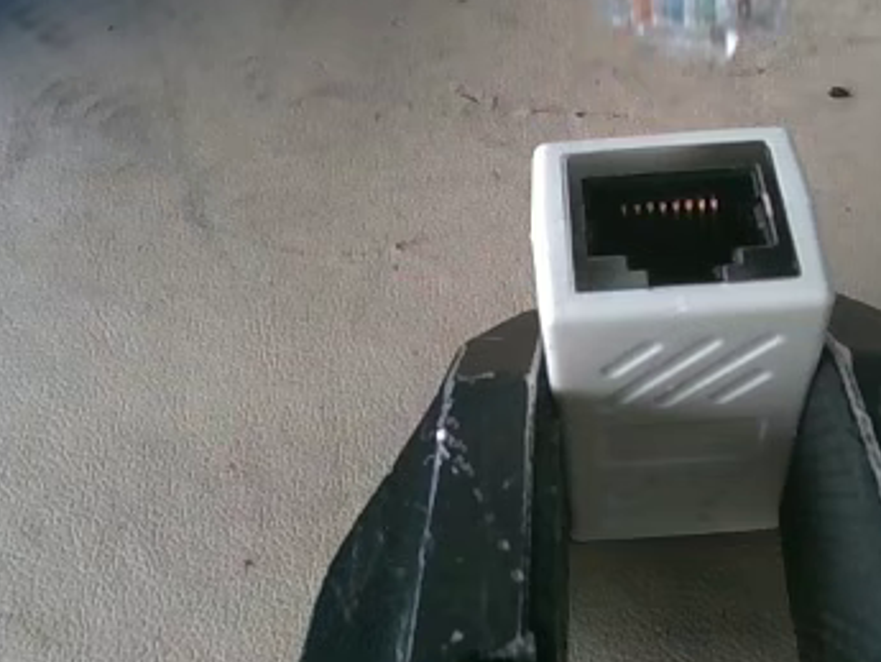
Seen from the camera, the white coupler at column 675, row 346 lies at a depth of 7 cm.
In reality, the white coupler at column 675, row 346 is 2 cm wide.
